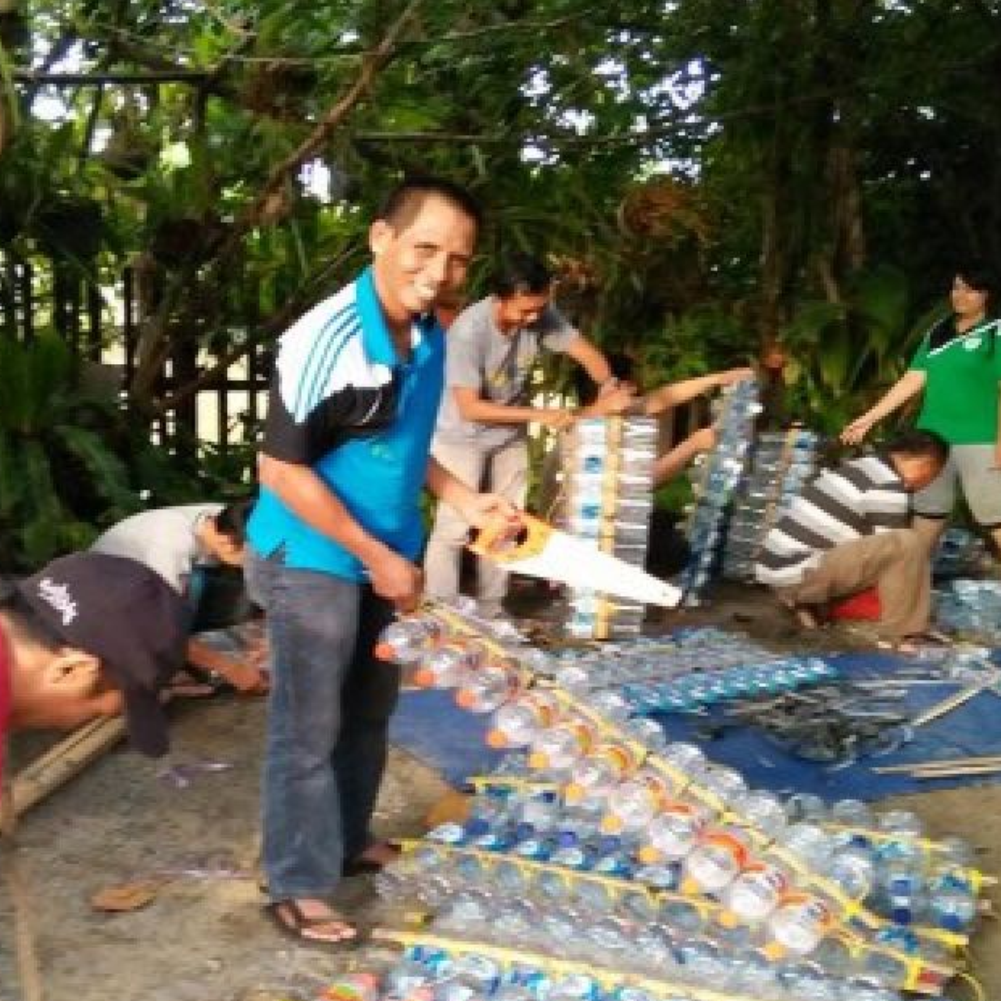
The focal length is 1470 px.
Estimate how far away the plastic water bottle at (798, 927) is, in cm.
359.6
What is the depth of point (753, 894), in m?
3.71
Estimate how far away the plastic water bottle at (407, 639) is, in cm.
412.5
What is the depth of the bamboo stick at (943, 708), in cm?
587.1
